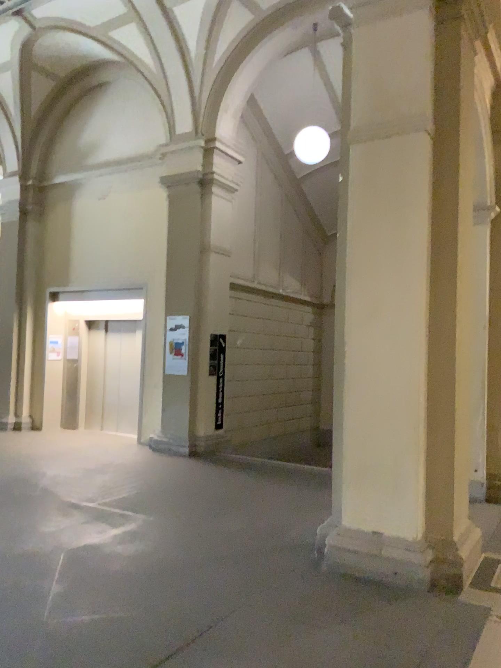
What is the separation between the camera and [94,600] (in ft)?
10.9

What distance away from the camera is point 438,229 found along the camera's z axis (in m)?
3.92

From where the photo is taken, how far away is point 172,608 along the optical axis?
10.7 feet

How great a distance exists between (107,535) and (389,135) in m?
3.76

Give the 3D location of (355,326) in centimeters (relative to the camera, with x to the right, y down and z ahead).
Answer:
(76, -4, 409)

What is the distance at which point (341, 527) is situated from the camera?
406 cm

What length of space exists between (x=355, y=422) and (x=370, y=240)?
4.40 feet

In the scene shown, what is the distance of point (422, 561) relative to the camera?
3.76 metres

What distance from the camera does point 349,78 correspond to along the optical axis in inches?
171

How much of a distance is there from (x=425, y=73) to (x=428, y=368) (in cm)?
209

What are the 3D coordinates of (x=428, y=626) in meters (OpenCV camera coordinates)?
(1.00, 1.66, 3.14)

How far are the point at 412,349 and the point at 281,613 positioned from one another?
1883 millimetres

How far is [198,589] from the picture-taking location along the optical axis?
11.6ft

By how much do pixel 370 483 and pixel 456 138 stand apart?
8.62 feet

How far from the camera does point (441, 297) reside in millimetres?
3934

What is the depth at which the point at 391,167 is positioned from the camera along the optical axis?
3986mm

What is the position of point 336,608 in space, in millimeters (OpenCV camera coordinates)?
(511, 1658, 3342)
